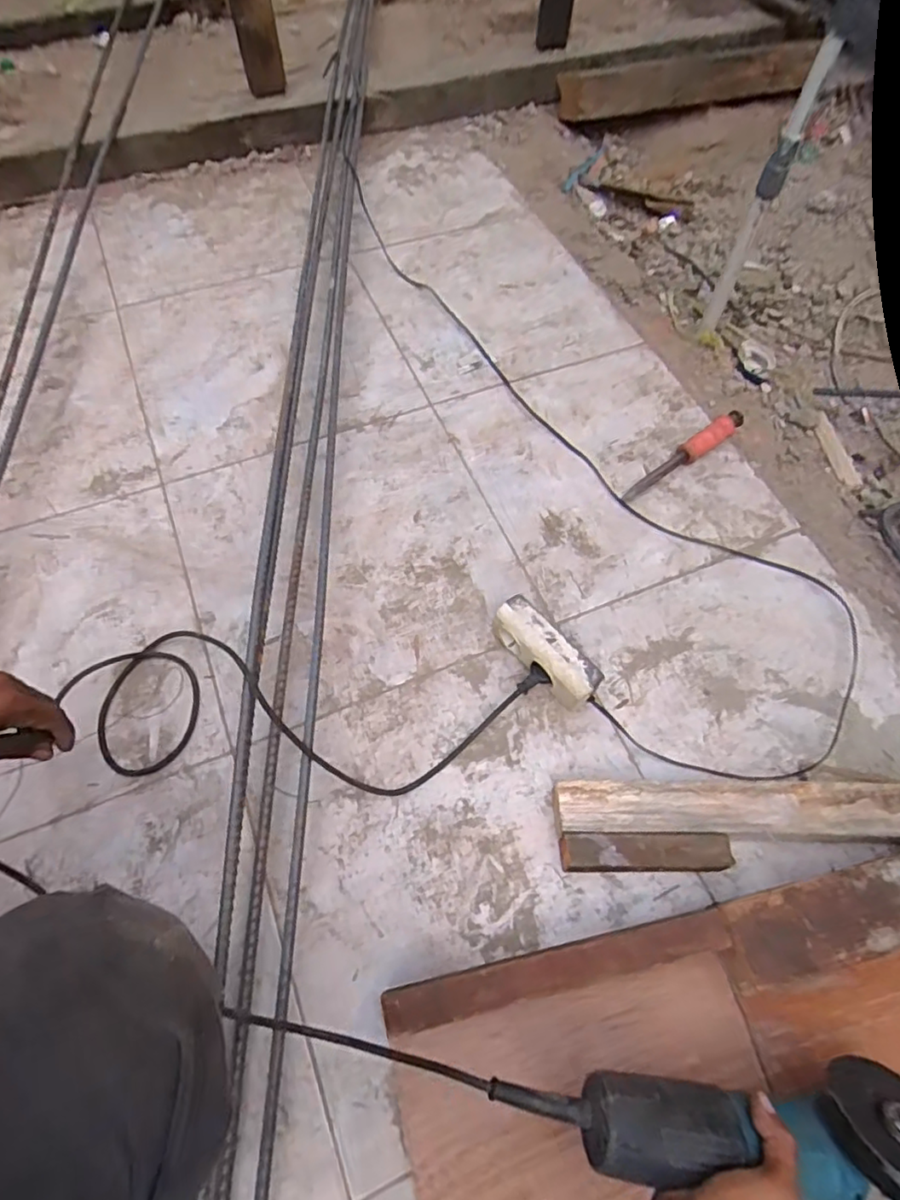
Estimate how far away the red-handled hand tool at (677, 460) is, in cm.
85.6
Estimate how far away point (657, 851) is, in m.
0.58
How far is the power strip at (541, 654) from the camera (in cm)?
68.8
